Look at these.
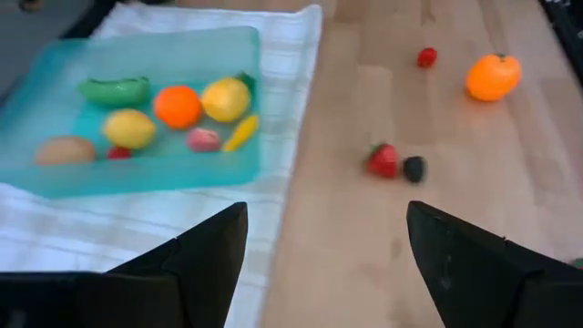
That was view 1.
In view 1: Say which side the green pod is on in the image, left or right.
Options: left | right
left
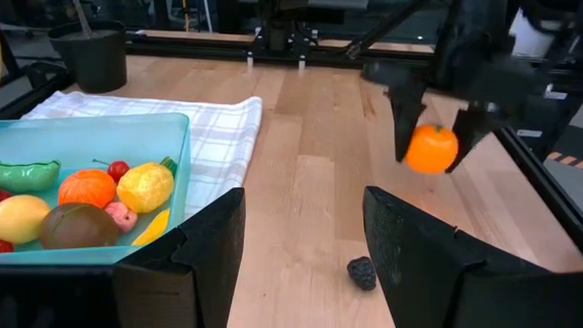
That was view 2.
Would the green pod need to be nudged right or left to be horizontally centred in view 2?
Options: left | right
right
